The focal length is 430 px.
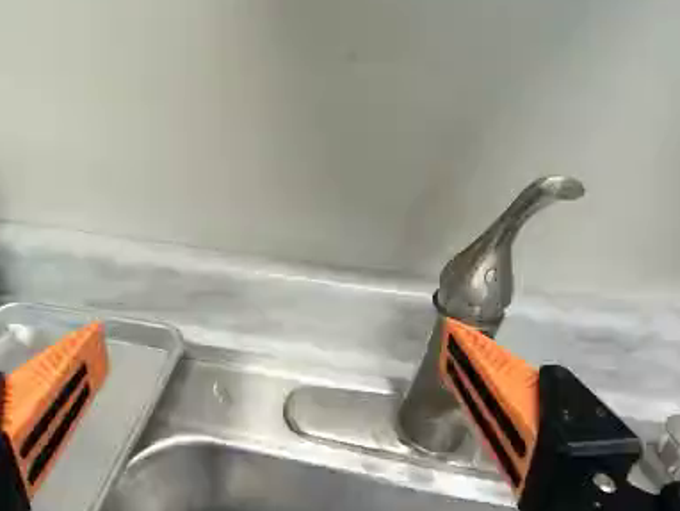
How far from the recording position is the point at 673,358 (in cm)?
43.7

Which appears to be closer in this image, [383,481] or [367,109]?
[367,109]

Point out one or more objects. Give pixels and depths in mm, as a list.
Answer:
- tray (152, 380): 410 mm
- tap (429, 380): 345 mm

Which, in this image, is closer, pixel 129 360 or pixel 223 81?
pixel 223 81

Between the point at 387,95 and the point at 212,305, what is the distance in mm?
277

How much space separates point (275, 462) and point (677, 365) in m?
0.379

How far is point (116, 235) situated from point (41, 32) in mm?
210

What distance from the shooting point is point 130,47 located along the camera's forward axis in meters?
0.321

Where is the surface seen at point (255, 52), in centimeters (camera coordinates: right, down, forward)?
(-6.7, -16.0, 32.1)

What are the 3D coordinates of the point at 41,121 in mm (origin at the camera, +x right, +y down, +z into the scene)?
(-288, -129, 365)

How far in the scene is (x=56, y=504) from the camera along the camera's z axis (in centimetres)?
31.3

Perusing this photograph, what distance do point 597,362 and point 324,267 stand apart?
27.1 cm

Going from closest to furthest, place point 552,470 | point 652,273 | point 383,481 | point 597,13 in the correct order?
point 552,470 < point 597,13 < point 383,481 < point 652,273

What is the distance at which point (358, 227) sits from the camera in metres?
0.412

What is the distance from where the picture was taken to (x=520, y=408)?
0.445 ft

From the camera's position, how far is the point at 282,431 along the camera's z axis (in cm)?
39.4

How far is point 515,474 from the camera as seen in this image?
139 millimetres

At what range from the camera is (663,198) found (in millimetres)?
374
